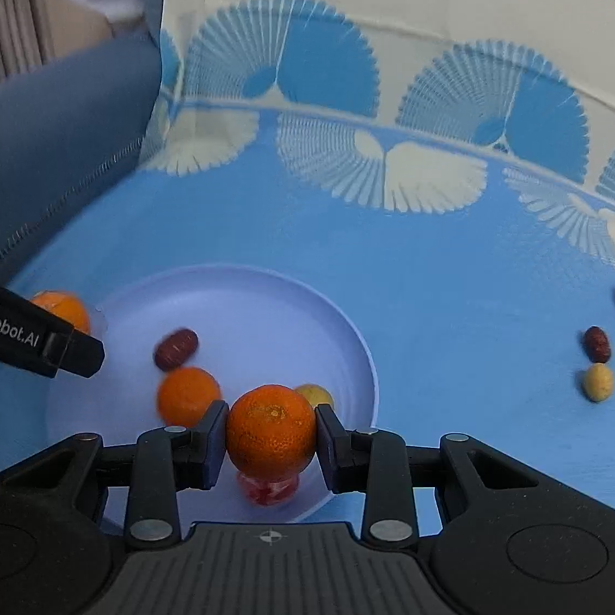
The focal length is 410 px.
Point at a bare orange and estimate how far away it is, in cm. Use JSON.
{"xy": [270, 424], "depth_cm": 12.4}
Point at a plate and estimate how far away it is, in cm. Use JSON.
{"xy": [262, 326], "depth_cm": 28.2}
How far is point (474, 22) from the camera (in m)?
0.358
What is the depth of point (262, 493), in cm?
18.6
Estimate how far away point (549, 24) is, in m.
0.320
